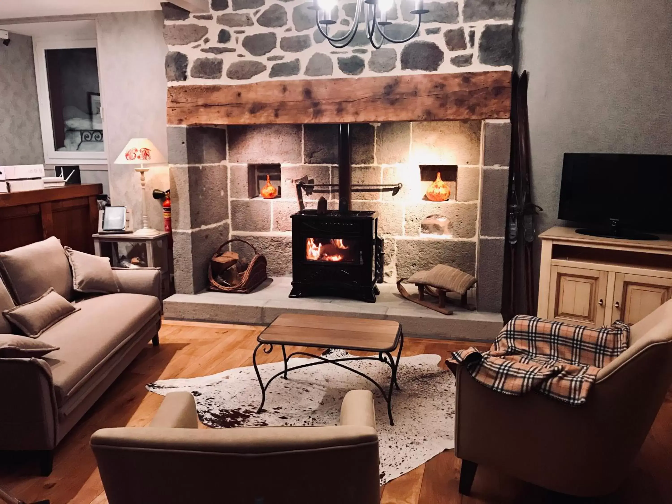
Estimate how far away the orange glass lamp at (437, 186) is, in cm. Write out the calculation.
Endpoints: (438, 171), (438, 201)
Actual size ~ 24.7 cm
Size in pixels = 201 - 171 = 30 px
Focal length ~ 540 px
Distance from the camera = focal length * actual size / size in pixels = 540 * 24.7 / 30 = 444.6 cm
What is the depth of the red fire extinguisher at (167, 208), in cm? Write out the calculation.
Endpoints: (166, 190), (167, 232)
Actual size ~ 36.9 cm
Size in pixels = sqrt((167 - 166)**2 + (232 - 190)**2) = 42 px
Distance from the camera = focal length * actual size / size in pixels = 540 * 36.9 / 42 = 474.4 cm
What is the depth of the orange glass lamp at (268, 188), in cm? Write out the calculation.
Endpoints: (269, 174), (269, 199)
Actual size ~ 22.2 cm
Size in pixels = 199 - 174 = 25 px
Distance from the camera = focal length * actual size / size in pixels = 540 * 22.2 / 25 = 479.5 cm
